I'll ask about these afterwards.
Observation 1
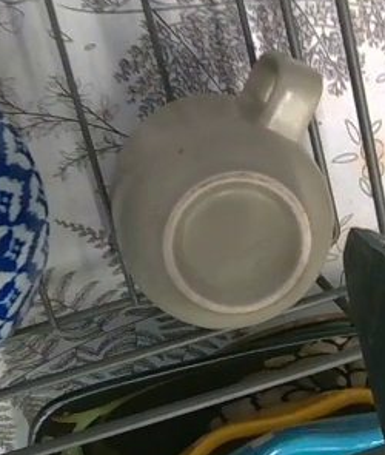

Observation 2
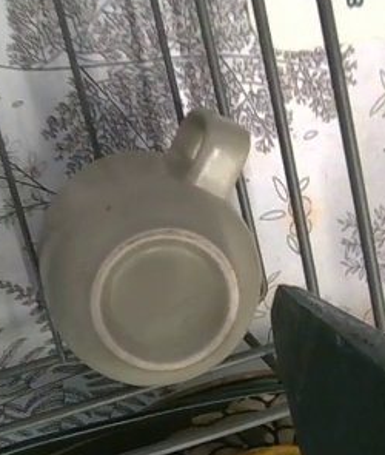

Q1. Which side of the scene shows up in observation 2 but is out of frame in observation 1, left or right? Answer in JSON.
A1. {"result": "right"}

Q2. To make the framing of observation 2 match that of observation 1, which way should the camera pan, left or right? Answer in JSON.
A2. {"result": "left"}

